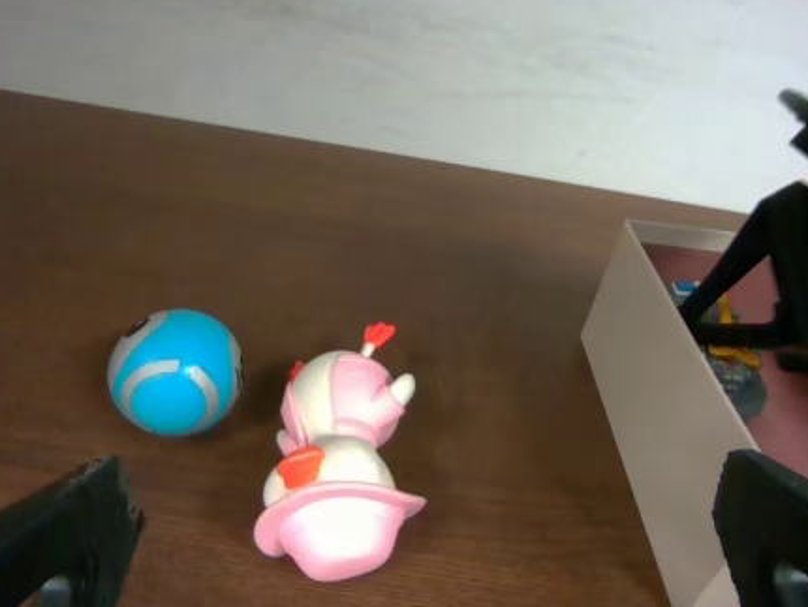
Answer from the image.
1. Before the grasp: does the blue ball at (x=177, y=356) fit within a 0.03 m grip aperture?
no
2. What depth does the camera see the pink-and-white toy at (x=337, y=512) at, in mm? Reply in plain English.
The z-distance from the camera to the pink-and-white toy at (x=337, y=512) is 227 mm.
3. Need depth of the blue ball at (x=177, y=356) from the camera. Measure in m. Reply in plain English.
The range from the camera to the blue ball at (x=177, y=356) is 0.266 m.
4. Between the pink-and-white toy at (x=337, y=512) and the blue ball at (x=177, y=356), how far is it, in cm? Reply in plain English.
The distance from the blue ball at (x=177, y=356) to the pink-and-white toy at (x=337, y=512) is 10.0 cm.
